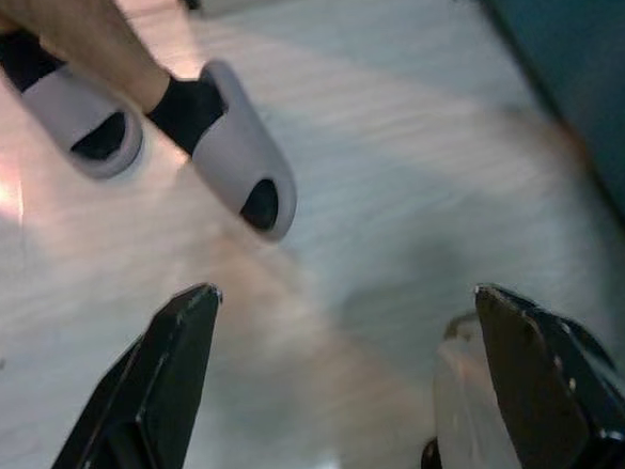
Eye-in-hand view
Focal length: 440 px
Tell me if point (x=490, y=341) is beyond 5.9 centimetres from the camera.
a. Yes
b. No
a.
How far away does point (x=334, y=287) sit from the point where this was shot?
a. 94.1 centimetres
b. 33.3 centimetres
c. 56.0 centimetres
c.
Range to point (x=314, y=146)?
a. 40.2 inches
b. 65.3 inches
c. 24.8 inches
c.
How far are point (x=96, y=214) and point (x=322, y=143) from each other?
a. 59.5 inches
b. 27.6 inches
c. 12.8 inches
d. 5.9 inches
c.
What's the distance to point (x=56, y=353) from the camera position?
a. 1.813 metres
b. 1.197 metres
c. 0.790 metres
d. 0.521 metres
d.
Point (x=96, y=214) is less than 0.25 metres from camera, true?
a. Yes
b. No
b.
